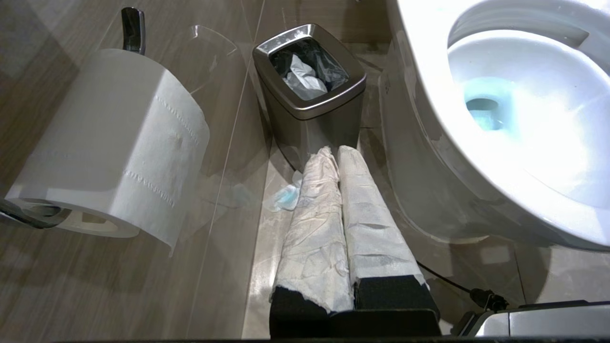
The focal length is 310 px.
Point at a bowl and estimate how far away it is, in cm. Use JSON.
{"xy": [428, 95], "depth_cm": 42.2}
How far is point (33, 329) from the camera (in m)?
0.215
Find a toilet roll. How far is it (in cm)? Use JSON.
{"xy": [119, 138], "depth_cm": 17.2}
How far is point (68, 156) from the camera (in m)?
0.159
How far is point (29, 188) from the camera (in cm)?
14.9
